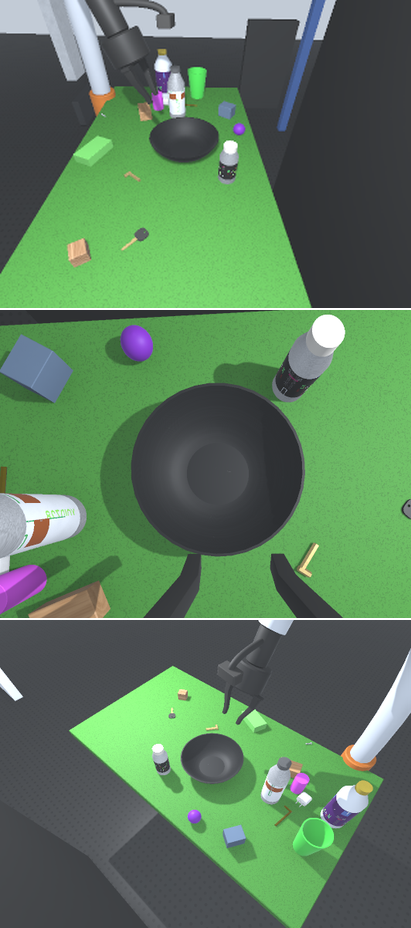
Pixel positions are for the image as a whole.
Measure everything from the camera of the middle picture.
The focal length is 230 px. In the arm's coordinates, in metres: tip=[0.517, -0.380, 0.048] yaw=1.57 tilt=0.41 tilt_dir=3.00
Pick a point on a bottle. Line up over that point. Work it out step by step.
Bottle: at (24, 522)
Spot straight below the gripper: (221, 531)
Error right in the picture ≈ -0.163 m
Error up in the picture ≈ 0.019 m
Picture right, in the arm's axes = (cos(yaw), sin(yaw)) = (cos(1.57), sin(1.57)) = (0.001, 1.000)
Picture up, in the arm's axes = (-sin(yaw), cos(yaw)) = (-1.000, 0.001)
Move = error right × picture right + error up × picture up = -0.163 × (0.001, 1.000) + 0.019 × (-1.000, 0.001) = (-0.019, -0.163) m
Goal = tip + move = (0.517, -0.380) + (-0.019, -0.163) = (0.498, -0.543) m
Length of the move = √((-0.019)² + (-0.163)²) = 0.164 m
Lined up already (within 0.02 m)? 0.164 ≥ 0.02, so no
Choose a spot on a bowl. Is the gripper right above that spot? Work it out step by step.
Bowl: at (218, 469)
Spot straight below the gripper: (221, 531)
Error right in the picture ≈ -0.003 m
Error up in the picture ≈ 0.075 m
Picture right, in the arm's axes = (cos(yaw), sin(yaw)) = (cos(1.57), sin(1.57)) = (0.001, 1.000)
Picture up, in the arm's axes = (-sin(yaw), cos(yaw)) = (-1.000, 0.001)
Move = error right × picture right + error up × picture up = -0.003 × (0.001, 1.000) + 0.075 × (-1.000, 0.001) = (-0.075, -0.003) m
Goal = tip + move = (0.517, -0.380) + (-0.075, -0.003) = (0.442, -0.383) m
Length of the move = √((-0.075)² + (-0.003)²) = 0.075 m
Lined up (within 0.02 m)? 0.075 ≥ 0.02, so no
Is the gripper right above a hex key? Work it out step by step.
Hex key: at (306, 561)
Spot straight below the gripper: (221, 531)
Error right in the picture ≈ 0.110 m
Error up in the picture ≈ -0.041 m
Picture right, in the arm's axes = (cos(yaw), sin(yaw)) = (cos(1.57), sin(1.57)) = (0.001, 1.000)
Picture up, in the arm's axes = (-sin(yaw), cos(yaw)) = (-1.000, 0.001)
Move = error right × picture right + error up × picture up = 0.110 × (0.001, 1.000) + (-0.041) × (-1.000, 0.001) = (0.041, 0.110) m
Goal = tip + move = (0.517, -0.380) + (0.041, 0.110) = (0.558, -0.270) m
Length of the move = √(0.041² + 0.110²) = 0.117 m
Lined up (within 0.02 m)? 0.117 ≥ 0.02, so no
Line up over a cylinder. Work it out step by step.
Cylinder: at (9, 590)
Spot straight below the gripper: (221, 531)
Error right in the picture ≈ -0.208 m
Error up in the picture ≈ -0.051 m
Picture right, in the arm's axes = (cos(yaw), sin(yaw)) = (cos(1.57), sin(1.57)) = (0.001, 1.000)
Picture up, in the arm's axes = (-sin(yaw), cos(yaw)) = (-1.000, 0.001)
Move = error right × picture right + error up × picture up = -0.208 × (0.001, 1.000) + (-0.051) × (-1.000, 0.001) = (0.051, -0.208) m
Goal = tip + move = (0.517, -0.380) + (0.051, -0.208) = (0.568, -0.588) m
Length of the move = √(0.051² + (-0.208)²) = 0.214 m
Lined up already (within 0.02 m)? 0.214 ≥ 0.02, so no
